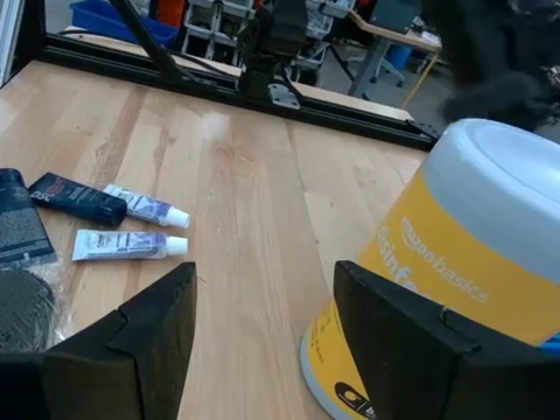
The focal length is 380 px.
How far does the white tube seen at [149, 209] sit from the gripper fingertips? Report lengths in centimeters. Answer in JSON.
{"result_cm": 28.8}

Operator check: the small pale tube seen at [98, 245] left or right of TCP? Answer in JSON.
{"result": "left"}

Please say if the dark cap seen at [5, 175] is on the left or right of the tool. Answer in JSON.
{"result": "left"}

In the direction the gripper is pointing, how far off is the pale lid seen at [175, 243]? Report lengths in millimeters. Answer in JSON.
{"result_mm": 225}

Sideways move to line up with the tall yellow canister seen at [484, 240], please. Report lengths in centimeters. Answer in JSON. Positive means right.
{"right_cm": 10.6}

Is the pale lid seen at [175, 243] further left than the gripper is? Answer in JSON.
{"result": true}

